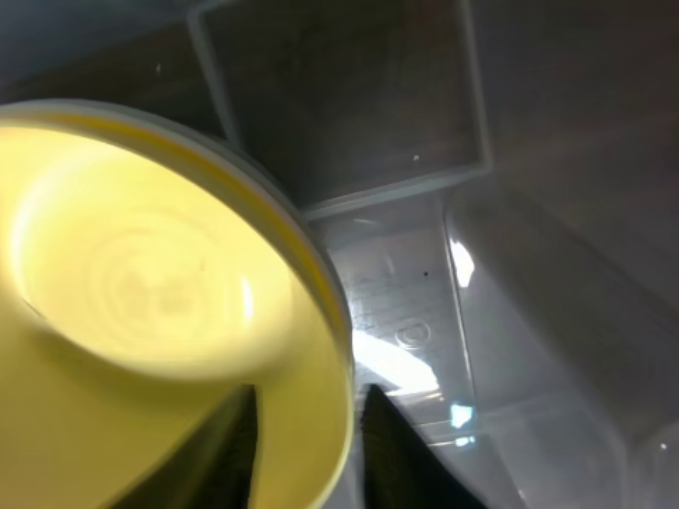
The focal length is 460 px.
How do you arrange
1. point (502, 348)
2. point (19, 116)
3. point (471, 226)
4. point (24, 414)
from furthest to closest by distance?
point (502, 348) > point (471, 226) > point (24, 414) > point (19, 116)

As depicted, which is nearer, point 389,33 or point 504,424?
point 389,33

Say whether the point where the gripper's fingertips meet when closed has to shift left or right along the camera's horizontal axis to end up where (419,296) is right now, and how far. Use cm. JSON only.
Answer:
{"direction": "right", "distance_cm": 3.6}

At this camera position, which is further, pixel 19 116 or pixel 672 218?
pixel 672 218

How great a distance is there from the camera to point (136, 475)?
0.137m

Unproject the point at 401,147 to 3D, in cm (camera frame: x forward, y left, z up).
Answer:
(14.7, -1.9, 3.4)

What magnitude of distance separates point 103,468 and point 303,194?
0.106 meters

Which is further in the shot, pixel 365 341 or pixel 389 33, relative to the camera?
pixel 365 341

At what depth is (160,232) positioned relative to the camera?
0.416 feet

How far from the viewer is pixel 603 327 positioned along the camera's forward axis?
178mm

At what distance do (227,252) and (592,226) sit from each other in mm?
122

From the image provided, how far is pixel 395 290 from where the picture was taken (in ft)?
0.551

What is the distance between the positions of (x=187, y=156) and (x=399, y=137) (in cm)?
8.0

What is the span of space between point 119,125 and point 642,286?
6.95 inches

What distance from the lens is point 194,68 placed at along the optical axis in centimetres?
13.5

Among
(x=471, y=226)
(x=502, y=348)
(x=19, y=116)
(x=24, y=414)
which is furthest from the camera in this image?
(x=502, y=348)

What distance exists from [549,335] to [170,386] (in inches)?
5.45

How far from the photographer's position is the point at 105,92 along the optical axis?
0.137 meters

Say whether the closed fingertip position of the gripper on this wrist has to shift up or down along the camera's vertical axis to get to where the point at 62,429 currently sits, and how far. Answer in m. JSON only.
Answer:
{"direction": "down", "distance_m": 0.018}

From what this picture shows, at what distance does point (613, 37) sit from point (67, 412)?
19.6 centimetres

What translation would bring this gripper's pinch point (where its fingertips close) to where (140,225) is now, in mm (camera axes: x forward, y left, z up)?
(30, 48, 43)

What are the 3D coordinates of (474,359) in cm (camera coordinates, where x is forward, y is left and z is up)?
(18.1, -5.2, -4.1)

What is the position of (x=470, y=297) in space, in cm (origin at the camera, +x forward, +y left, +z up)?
(17.0, -4.7, -1.6)

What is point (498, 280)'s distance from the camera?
0.552ft

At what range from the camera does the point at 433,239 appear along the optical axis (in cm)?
16.0

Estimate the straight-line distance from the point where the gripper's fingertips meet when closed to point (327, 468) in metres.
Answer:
0.025

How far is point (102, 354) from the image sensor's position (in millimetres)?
141
